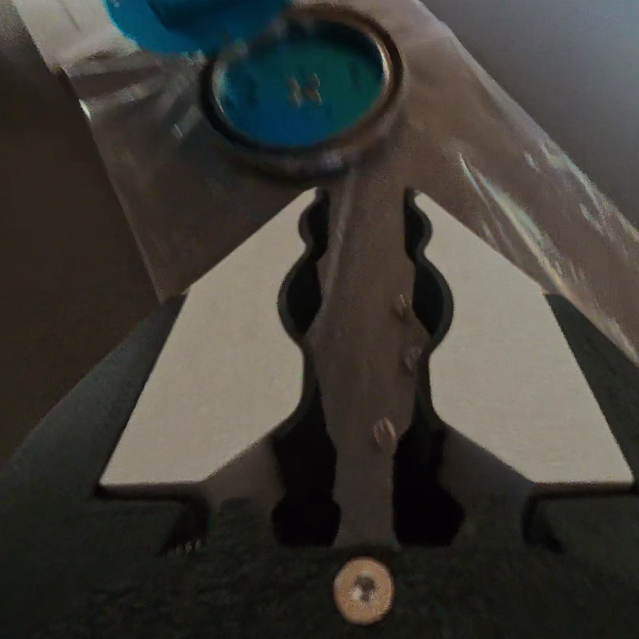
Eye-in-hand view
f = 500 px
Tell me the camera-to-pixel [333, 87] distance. 21.8 cm.
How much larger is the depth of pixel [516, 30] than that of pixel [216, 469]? 14.9 cm.
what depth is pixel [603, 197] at 18.7 cm.
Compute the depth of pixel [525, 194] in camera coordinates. 19.3 cm.
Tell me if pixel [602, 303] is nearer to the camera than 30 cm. Yep.
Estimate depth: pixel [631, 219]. 18.2 cm.
